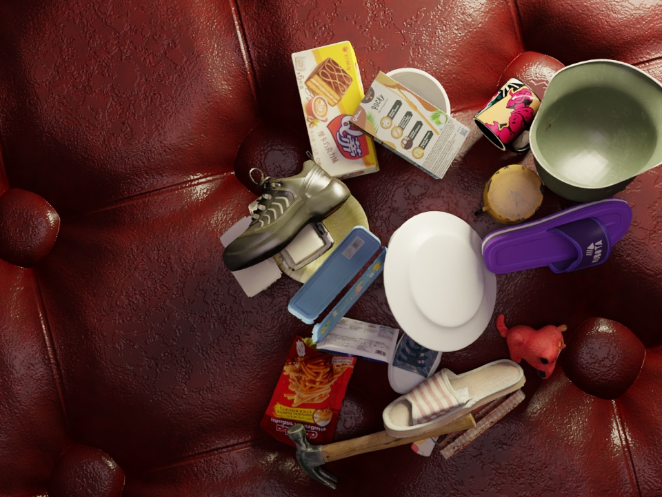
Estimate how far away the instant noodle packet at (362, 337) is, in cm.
113.6
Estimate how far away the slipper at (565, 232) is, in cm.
109.0
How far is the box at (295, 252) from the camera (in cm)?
111.9
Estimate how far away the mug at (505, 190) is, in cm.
111.3
